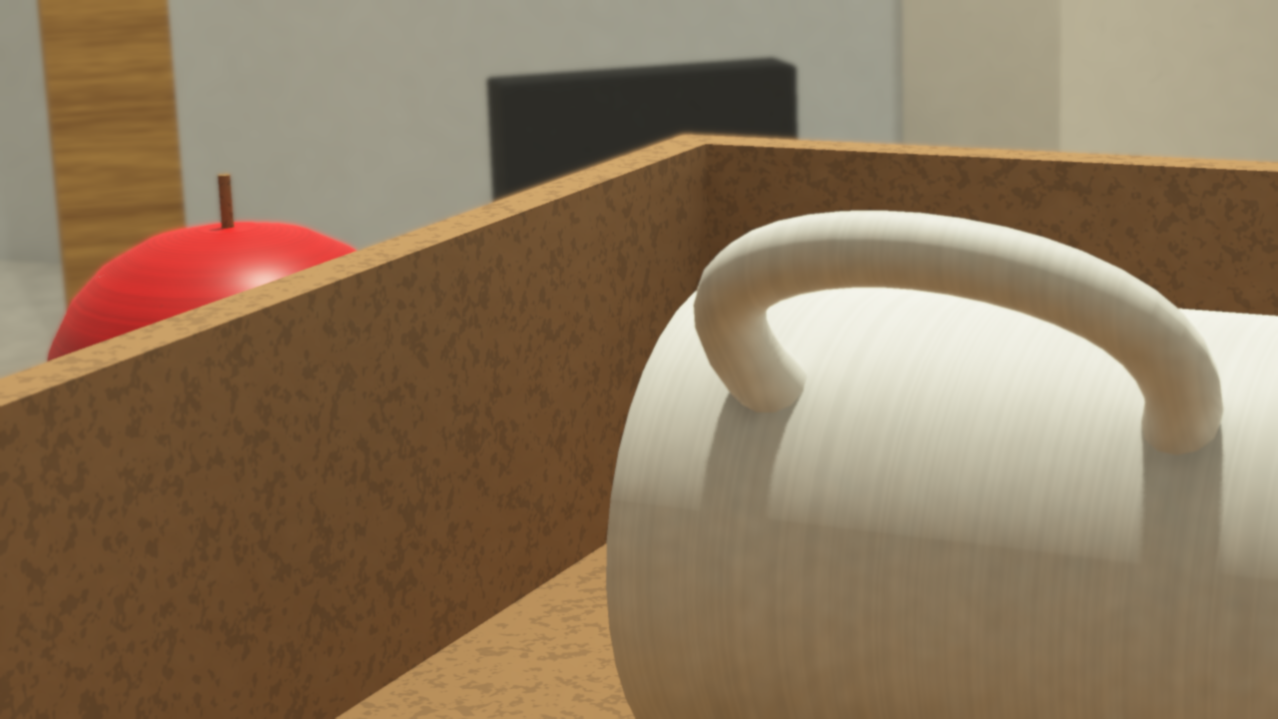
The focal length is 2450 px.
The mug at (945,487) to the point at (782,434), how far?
2.5 cm
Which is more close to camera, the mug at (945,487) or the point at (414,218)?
the mug at (945,487)
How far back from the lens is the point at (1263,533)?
30.8 cm
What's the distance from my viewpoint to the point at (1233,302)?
46.8 cm
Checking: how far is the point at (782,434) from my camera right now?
33.9 cm
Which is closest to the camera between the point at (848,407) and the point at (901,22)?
the point at (848,407)
